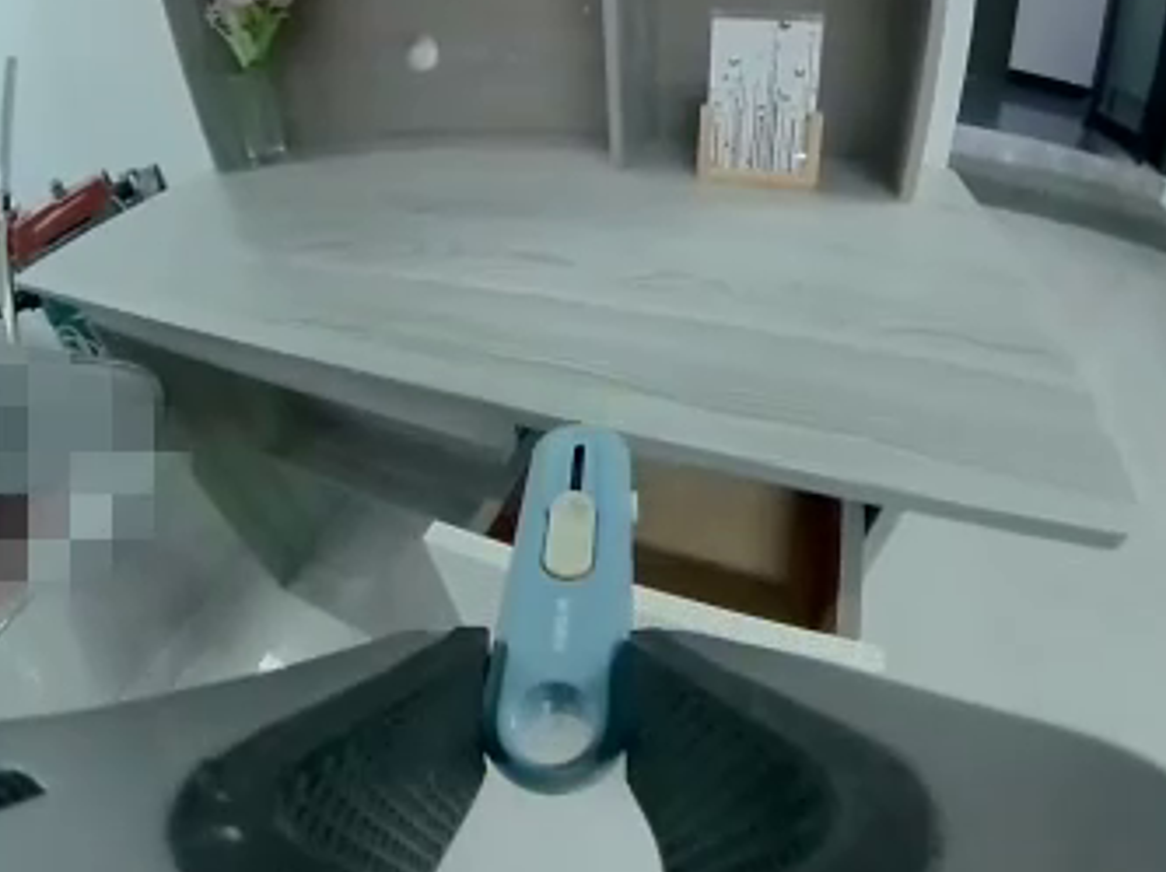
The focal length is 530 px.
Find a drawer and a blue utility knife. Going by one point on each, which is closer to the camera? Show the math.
Drawer: at (723, 537), depth ≈ 31.4 cm
Blue utility knife: at (561, 590), depth ≈ 12.5 cm
Comparison: 12.5 < 31.4
Closer: blue utility knife
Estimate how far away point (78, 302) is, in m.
0.402
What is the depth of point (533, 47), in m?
0.556
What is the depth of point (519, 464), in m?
0.297
